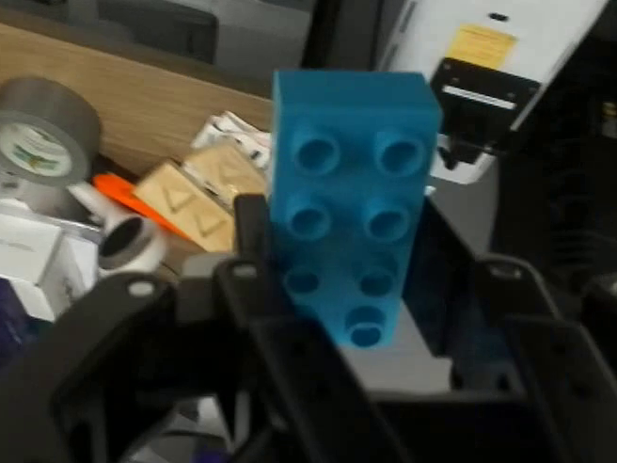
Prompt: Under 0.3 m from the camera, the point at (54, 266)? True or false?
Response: false

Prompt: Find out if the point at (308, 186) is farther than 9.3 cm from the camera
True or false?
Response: true

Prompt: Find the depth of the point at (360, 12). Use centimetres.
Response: roughly 113.7 cm

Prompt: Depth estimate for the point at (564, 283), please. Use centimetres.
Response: roughly 110.5 cm

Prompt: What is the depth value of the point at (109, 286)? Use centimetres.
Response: roughly 11.4 cm

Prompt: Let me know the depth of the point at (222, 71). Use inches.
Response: roughly 24.3 in

